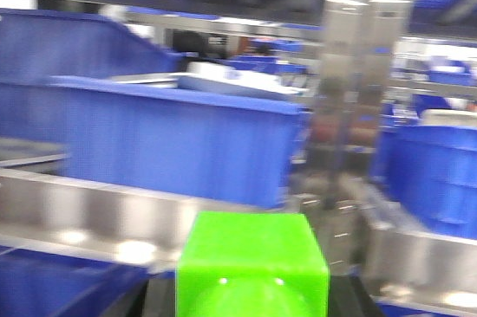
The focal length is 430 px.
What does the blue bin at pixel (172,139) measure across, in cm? Approximately 14.7cm.
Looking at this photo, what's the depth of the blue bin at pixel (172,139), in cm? It's roughly 61.0cm from the lens.
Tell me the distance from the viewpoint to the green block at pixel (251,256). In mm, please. About 91mm from the camera.
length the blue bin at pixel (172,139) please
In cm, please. Approximately 34.1cm.
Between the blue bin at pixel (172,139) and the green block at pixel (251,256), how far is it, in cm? That's roughly 53.5cm.
